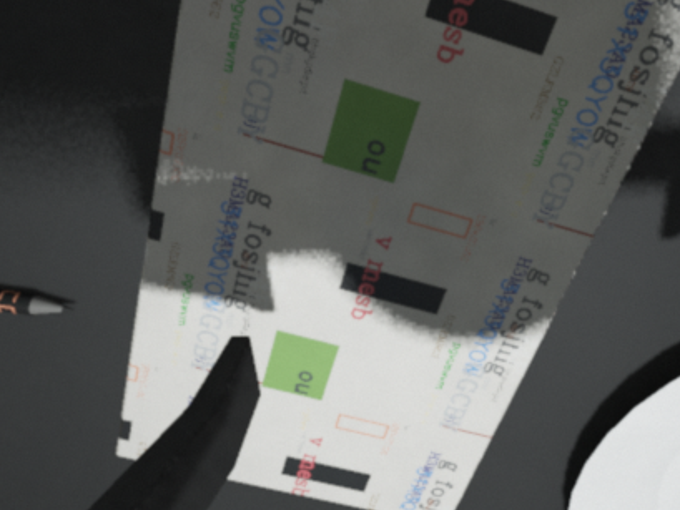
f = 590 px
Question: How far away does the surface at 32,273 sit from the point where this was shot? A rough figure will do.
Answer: About 217 mm.

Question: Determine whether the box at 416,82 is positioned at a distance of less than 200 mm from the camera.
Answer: Yes.

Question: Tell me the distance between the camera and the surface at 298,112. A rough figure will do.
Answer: About 143 mm.

